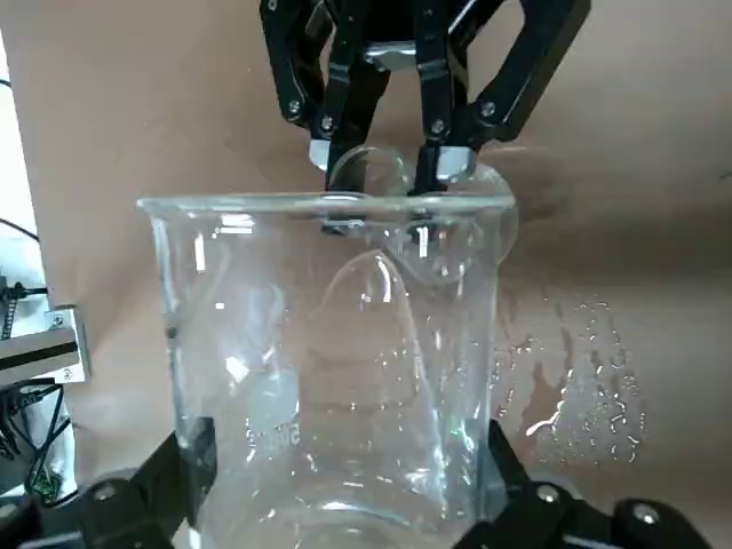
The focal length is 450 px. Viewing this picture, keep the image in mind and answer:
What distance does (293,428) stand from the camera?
0.19 meters

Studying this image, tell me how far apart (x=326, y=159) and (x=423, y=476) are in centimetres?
14.6

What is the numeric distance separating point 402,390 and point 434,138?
0.435ft

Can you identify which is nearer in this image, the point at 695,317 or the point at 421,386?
the point at 421,386

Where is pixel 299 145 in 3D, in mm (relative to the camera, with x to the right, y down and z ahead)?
(-62, -122, 402)

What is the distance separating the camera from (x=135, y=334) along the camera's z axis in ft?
1.51

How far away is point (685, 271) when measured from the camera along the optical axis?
1.091 feet

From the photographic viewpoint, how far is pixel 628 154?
0.34 m

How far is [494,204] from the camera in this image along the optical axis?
32.5 cm

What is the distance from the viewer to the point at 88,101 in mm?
456

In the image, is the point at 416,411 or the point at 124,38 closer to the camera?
the point at 416,411

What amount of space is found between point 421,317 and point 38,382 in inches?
18.86

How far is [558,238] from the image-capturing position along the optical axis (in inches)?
13.90

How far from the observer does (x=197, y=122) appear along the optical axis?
0.43m

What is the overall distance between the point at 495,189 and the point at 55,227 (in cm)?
45.8

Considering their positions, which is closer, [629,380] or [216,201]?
[216,201]

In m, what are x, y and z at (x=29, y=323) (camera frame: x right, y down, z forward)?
(-0.386, 0.048, 0.501)

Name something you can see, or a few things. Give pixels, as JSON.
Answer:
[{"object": "beaker", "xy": [333, 366]}]
